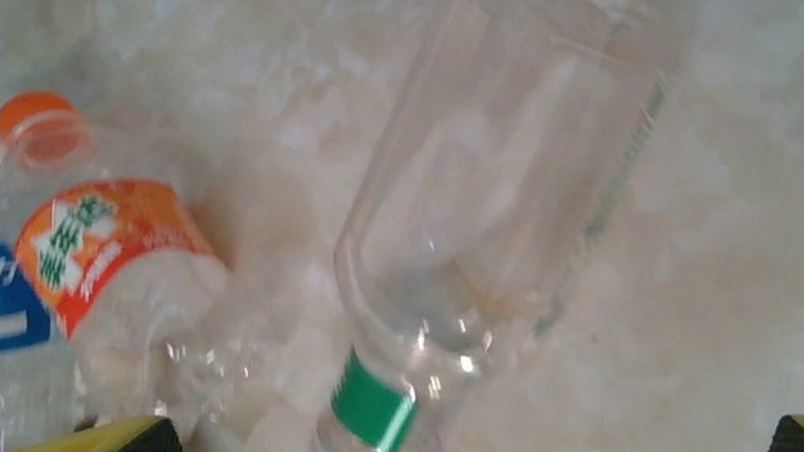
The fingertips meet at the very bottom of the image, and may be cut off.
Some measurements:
Distance from the claw tips to the orange-labelled bottle located at (114, 250) is estimated at 0.163 meters.
